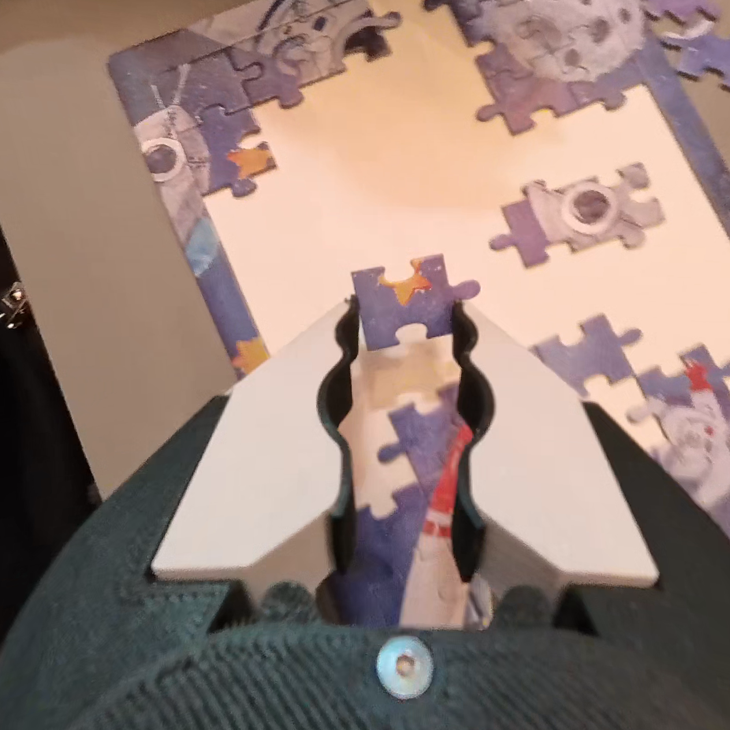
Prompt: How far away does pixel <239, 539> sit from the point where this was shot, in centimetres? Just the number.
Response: 7.0

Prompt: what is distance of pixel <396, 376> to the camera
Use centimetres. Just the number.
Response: 17.7

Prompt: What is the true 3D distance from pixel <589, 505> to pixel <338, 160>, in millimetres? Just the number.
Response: 162

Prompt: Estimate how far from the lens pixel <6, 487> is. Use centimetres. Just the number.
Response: 19.8

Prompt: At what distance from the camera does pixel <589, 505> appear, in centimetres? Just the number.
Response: 7.0

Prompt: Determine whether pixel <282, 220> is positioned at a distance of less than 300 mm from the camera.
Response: Yes.

